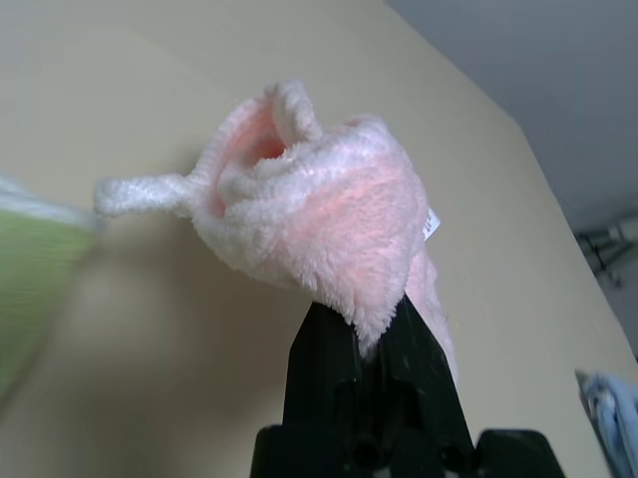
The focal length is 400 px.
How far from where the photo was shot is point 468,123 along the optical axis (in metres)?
0.806

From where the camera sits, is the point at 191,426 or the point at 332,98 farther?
the point at 332,98

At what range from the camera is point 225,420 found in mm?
206

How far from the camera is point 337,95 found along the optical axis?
0.491 metres

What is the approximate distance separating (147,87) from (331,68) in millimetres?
295

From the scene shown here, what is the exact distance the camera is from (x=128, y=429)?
17.8cm

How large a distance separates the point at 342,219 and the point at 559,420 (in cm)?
45.0

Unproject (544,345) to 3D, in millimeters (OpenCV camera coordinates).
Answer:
(284, 127, 491)

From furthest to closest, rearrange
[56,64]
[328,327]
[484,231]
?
1. [484,231]
2. [56,64]
3. [328,327]

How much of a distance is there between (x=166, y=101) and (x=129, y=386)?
0.213 metres

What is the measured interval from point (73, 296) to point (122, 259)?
32mm

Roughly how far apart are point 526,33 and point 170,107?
961mm

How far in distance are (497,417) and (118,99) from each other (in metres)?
0.405

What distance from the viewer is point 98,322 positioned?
0.633ft

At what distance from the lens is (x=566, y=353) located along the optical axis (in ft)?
1.712

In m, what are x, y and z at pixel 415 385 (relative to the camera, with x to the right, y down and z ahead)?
(0.018, 0.027, 0.074)

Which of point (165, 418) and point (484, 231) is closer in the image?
point (165, 418)

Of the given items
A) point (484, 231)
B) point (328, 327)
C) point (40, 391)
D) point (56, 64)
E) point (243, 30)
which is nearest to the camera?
point (328, 327)

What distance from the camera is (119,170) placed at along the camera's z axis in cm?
24.3

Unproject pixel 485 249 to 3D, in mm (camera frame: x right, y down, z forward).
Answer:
(226, 8, 530)

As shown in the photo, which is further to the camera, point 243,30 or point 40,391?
point 243,30

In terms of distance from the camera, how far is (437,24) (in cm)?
89.3

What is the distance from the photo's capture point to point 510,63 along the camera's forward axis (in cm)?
99.9
